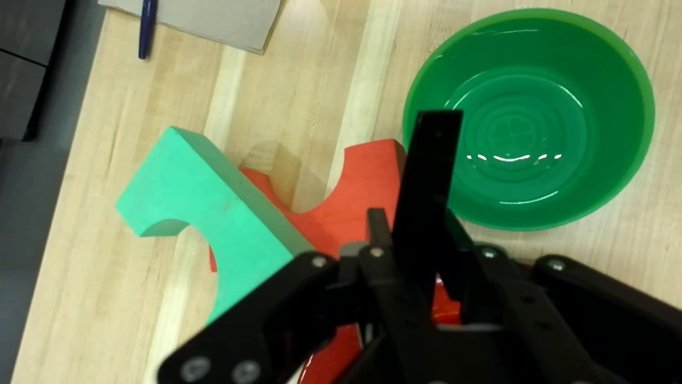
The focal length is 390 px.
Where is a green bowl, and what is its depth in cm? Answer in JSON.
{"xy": [525, 120], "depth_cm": 24.6}
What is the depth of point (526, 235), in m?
0.25
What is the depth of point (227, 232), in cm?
24.4
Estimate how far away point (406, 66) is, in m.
0.29
